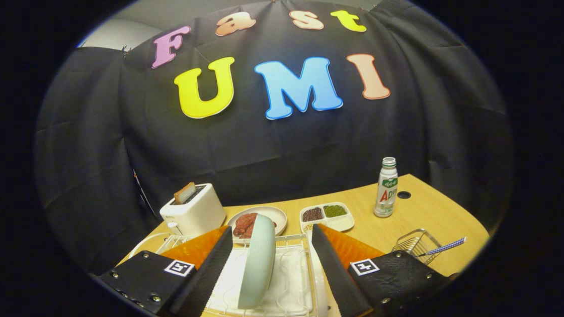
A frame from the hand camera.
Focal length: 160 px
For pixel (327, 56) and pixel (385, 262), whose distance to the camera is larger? pixel (327, 56)
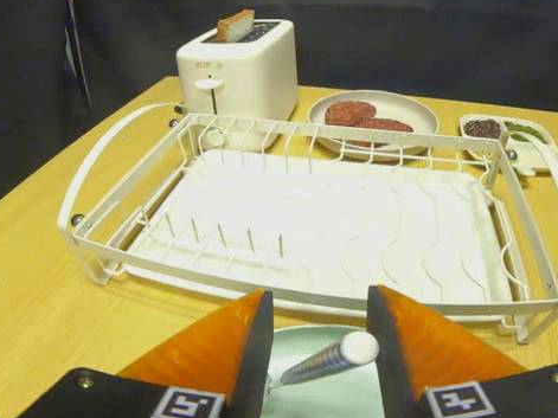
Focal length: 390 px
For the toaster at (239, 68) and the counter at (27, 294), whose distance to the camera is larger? toaster
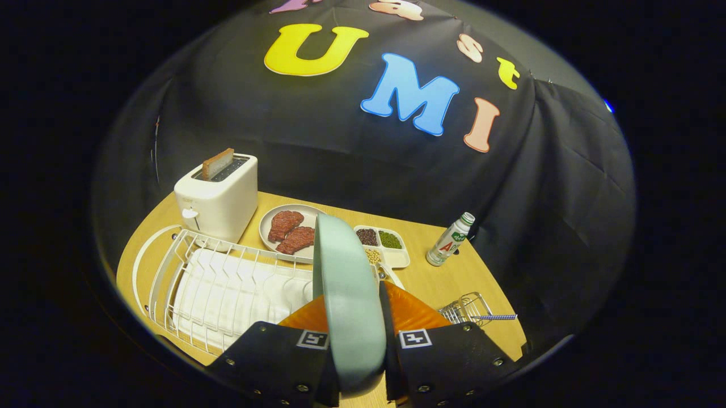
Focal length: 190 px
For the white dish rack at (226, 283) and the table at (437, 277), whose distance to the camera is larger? table
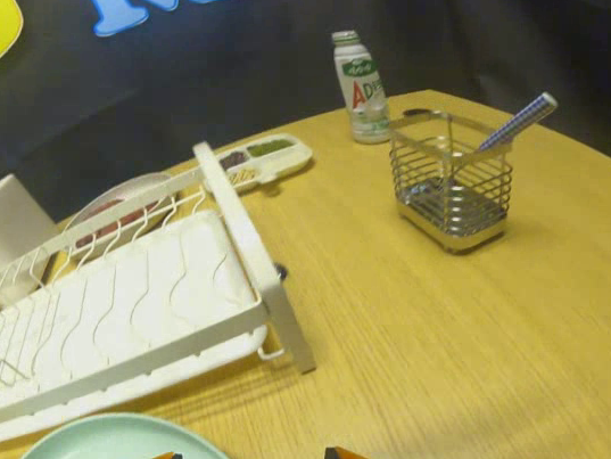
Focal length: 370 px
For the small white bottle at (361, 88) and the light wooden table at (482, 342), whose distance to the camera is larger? small white bottle
